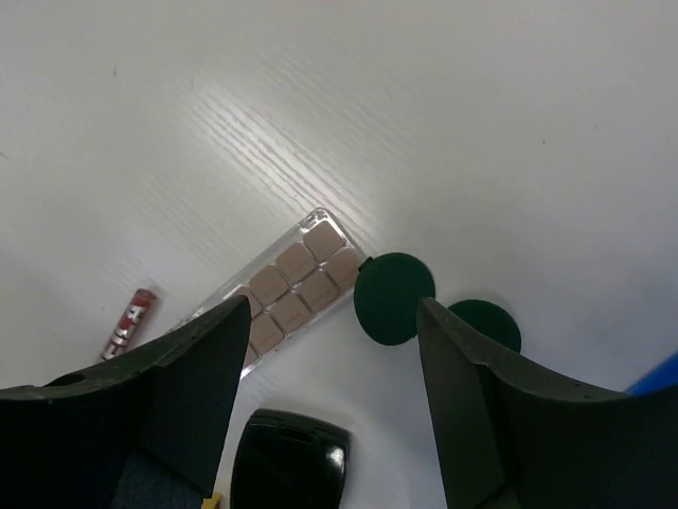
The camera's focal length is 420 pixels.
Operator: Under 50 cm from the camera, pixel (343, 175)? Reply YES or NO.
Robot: YES
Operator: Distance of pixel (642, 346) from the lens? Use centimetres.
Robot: 23.7
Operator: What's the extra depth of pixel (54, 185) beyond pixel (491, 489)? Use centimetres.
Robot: 19.4
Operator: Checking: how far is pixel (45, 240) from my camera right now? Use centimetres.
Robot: 27.0
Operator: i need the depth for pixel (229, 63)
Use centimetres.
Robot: 25.1
